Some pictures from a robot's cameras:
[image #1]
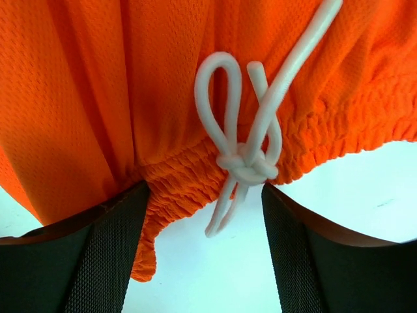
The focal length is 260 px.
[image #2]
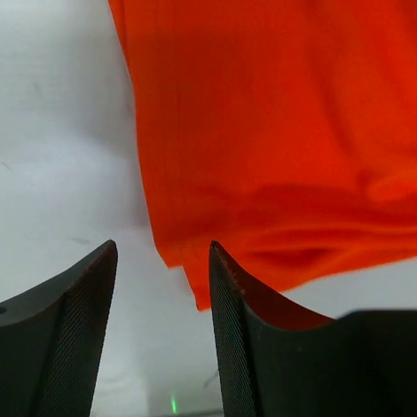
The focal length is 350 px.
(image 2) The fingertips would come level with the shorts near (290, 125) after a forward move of 5.2 centimeters.
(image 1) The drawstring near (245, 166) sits 3.1 centimeters from the gripper's fingertips.
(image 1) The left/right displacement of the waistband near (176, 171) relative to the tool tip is 1.4 centimeters to the left.
